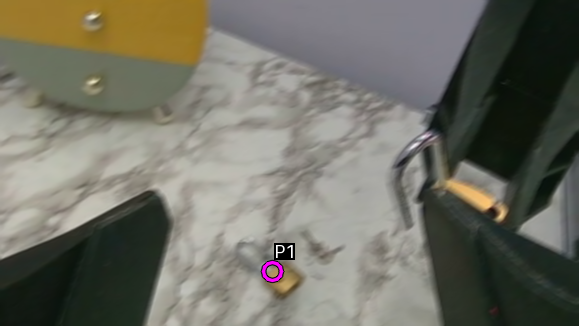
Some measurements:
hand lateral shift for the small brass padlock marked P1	left by 35 millimetres
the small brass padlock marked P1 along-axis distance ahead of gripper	132 millimetres
